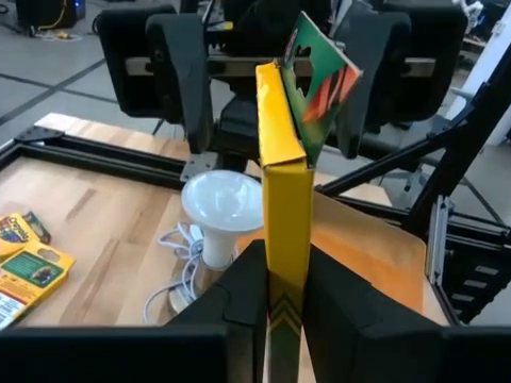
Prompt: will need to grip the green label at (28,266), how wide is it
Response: 3.0cm

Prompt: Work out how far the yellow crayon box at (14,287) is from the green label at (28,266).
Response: 3.2cm

